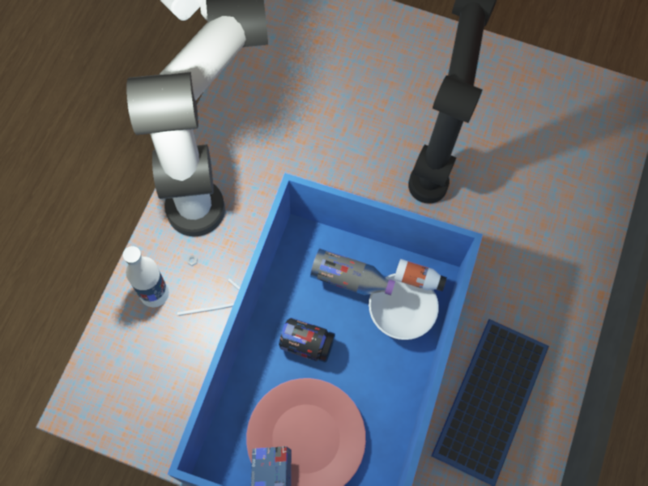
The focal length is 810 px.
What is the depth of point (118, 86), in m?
2.700
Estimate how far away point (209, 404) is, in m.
1.496
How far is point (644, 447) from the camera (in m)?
2.305
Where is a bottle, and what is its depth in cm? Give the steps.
Pixel: (349, 274)
Edges: (313, 262), (392, 288)
Apparent size = √((392 − 313)² + (288 − 262)²) = 83 px
Actual size ≈ 16.2 cm
Distance from the camera = focal length × actual size ÷ apparent size = 810 × 16.2 ÷ 83 = 158.1 cm
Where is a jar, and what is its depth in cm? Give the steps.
Pixel: (306, 340)
Edges: (281, 331), (331, 348)
Apparent size = √((331 − 281)² + (348 − 331)²) = 53 px
Actual size ≈ 10.0 cm
Distance from the camera = focal length × actual size ÷ apparent size = 810 × 10.0 ÷ 53 = 152.8 cm
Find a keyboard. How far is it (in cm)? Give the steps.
Pixel: (490, 402)
Edges: (463, 470), (520, 333)
Apparent size = √((520 − 463)² + (470 − 333)²) = 148 px
Actual size ≈ 29.7 cm
Distance from the camera = focal length × actual size ÷ apparent size = 810 × 29.7 ÷ 148 = 162.5 cm
